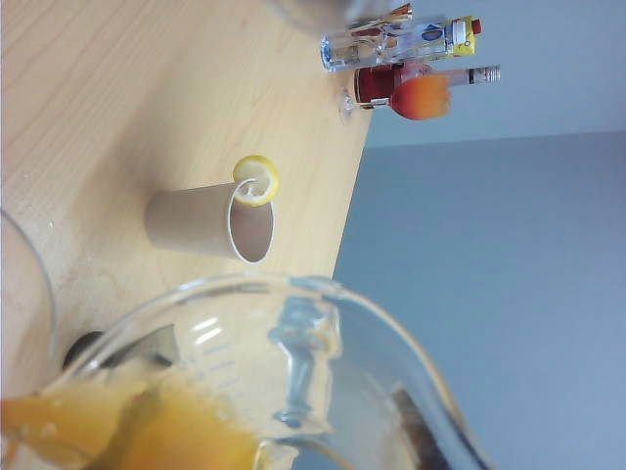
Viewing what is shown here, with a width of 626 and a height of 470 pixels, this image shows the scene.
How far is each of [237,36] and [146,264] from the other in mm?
295

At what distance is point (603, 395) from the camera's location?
148.7 centimetres

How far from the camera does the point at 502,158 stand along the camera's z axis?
232.0cm

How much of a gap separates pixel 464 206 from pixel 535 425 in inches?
40.63

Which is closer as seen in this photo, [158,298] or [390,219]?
[158,298]

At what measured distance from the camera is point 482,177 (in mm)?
2264

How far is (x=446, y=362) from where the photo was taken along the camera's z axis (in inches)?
67.20

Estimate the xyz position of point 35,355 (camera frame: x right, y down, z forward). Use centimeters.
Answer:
(-19.0, 8.2, 30.0)

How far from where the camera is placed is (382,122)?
8.162 ft

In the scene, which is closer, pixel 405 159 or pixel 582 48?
pixel 582 48

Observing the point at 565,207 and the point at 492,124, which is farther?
the point at 492,124

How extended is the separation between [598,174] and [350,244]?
3.917ft

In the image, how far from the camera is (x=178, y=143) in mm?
430

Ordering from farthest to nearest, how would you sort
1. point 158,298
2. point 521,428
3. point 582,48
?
point 582,48 > point 521,428 > point 158,298

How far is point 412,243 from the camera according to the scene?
211.6cm

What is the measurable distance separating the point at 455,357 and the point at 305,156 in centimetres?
128.4

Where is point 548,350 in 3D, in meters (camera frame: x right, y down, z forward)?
(0.835, 0.423, 1.626)

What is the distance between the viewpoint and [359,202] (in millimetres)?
2405

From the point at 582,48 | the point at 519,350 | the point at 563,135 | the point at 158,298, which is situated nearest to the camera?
the point at 158,298

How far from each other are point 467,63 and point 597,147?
77.0 cm

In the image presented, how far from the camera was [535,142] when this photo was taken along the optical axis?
2325 mm

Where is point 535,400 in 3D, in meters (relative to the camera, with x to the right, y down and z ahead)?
(0.743, 0.574, 1.533)
